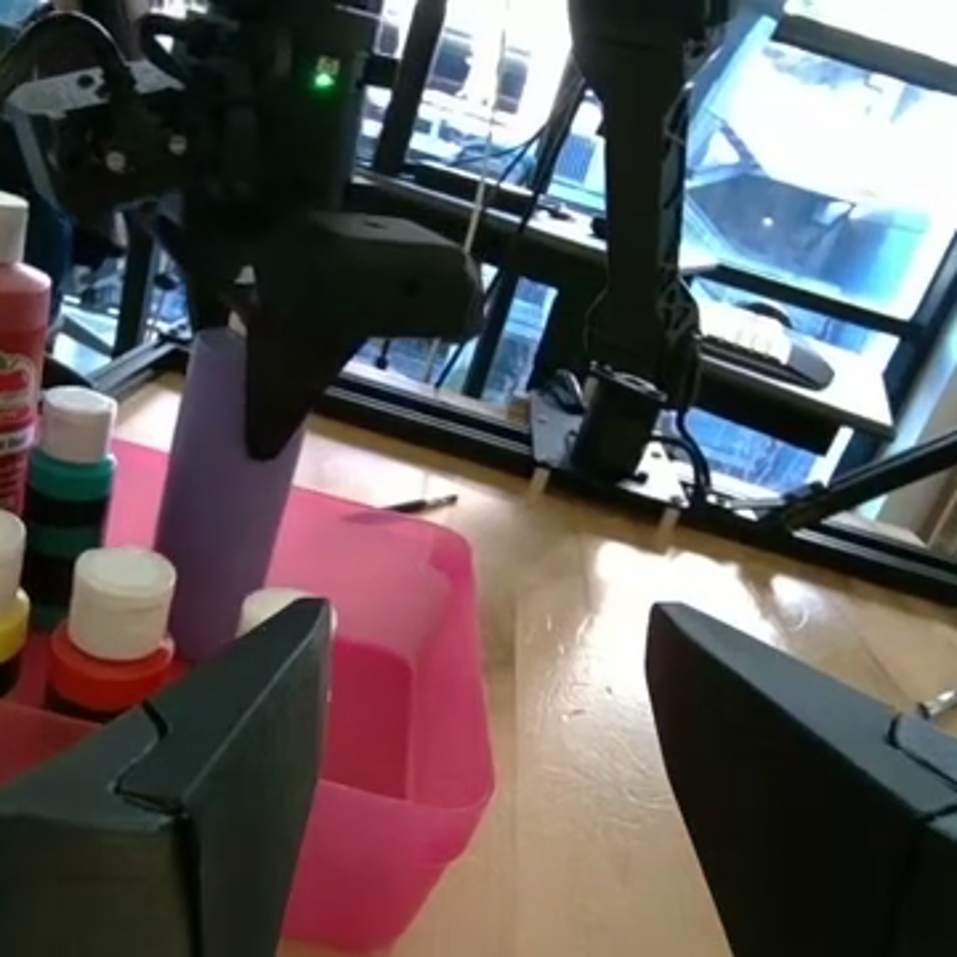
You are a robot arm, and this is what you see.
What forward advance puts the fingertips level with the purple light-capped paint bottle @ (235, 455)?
21.8 cm forward.
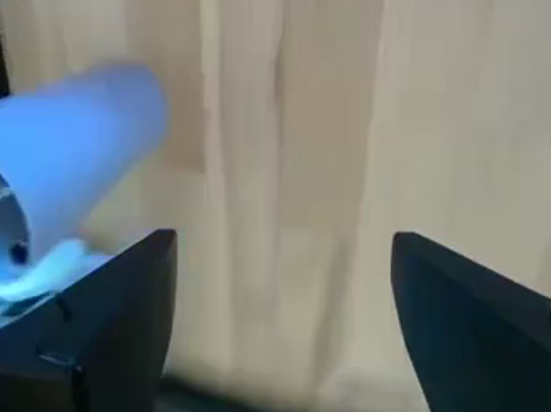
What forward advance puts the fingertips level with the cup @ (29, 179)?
10.6 cm forward.
